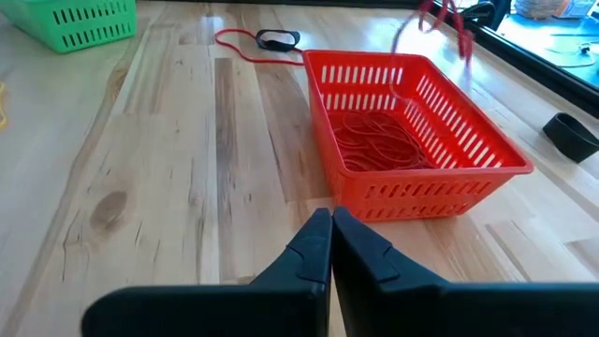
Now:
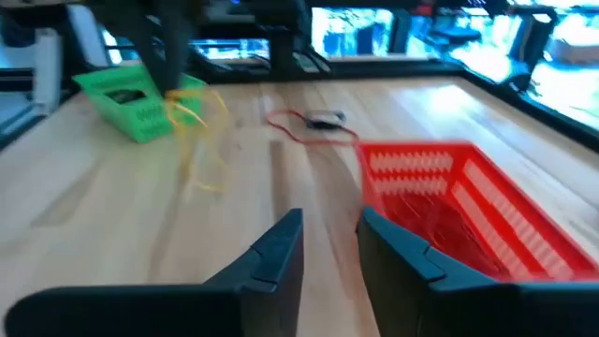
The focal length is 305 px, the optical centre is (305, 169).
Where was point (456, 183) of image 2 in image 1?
[406, 98]
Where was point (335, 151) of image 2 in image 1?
[287, 70]
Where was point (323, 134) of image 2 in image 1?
[275, 54]
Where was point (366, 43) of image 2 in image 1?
out of view
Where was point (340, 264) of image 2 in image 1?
[282, 173]
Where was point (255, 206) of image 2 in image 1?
[194, 119]
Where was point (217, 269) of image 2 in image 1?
[148, 177]
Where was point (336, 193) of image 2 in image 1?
[284, 109]
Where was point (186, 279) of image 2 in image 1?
[111, 187]
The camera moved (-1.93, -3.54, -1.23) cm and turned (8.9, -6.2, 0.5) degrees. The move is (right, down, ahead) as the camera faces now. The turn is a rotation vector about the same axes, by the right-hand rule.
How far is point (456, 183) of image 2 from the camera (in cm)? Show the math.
Match in image 1: (406, 98)
Lens distortion: small
Corrected for the turn = (406, 98) rotated by (-8.9, 6.2, -0.5) degrees = (441, 144)
Shift in y = 144 - 183 = -39 px
Pixels from centre = 144 - 169 = -25 px
Depth = (focal length * move down - pixels from centre * move ahead) / shift = (305 * (-3.54) - (-25) * (-1.23)) / (-39) = (-1079.7 - 30.75) / (-39) = -1110.45 / (-39) = 28.5 cm
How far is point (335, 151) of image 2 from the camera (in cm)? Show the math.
Match in image 1: (287, 70)
Lens distortion: small
Corrected for the turn = (287, 70) rotated by (-8.9, 6.2, -0.5) degrees = (320, 120)
Shift in y = 120 - 151 = -31 px
Pixels from centre = 120 - 169 = -49 px
Depth = (focal length * move down - pixels from centre * move ahead) / shift = (305 * (-3.54) - (-49) * (-1.23)) / (-31) = (-1079.7 - 60.27) / (-31) = -1139.97 / (-31) = 36.8 cm
